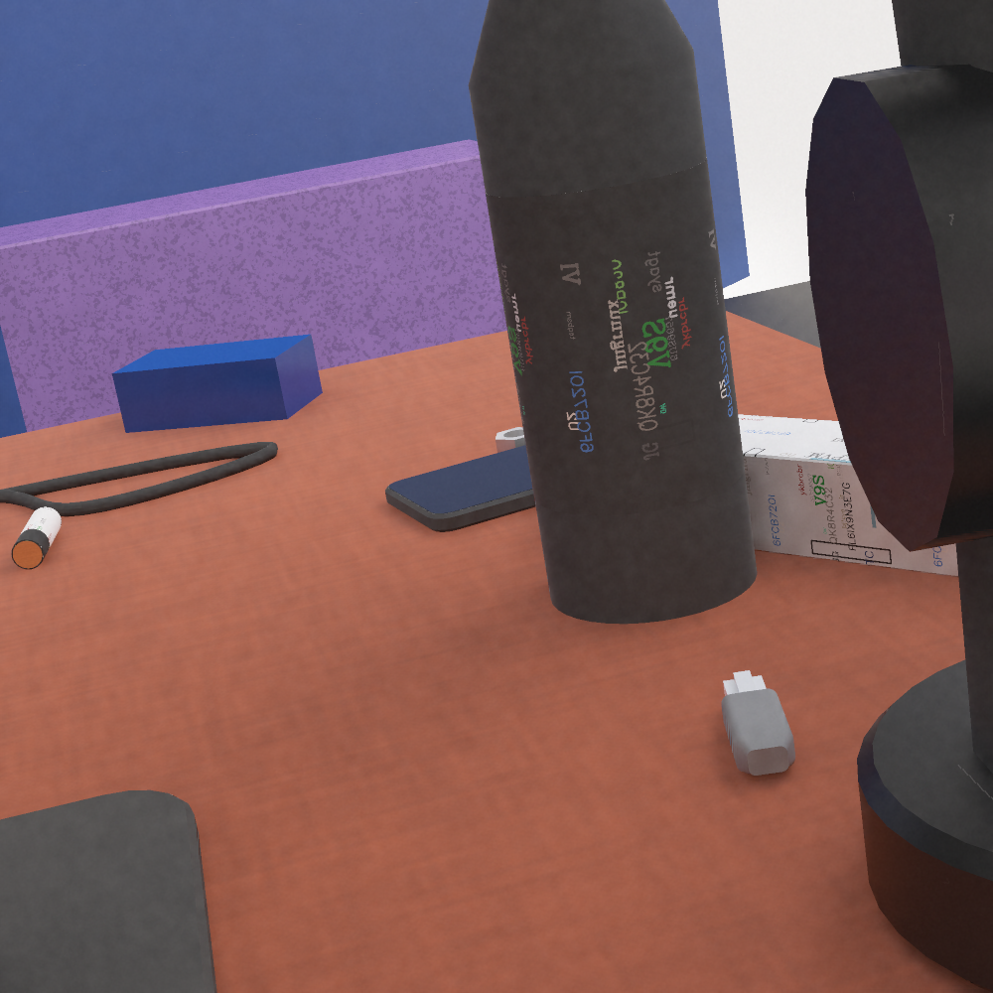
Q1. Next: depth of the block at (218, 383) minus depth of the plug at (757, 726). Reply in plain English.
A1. by 48.9 cm

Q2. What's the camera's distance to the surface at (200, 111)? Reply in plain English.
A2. Looks like 392.9 cm.

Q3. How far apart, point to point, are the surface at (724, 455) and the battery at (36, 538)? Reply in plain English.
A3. Roughly 33.7 cm in a straight line.

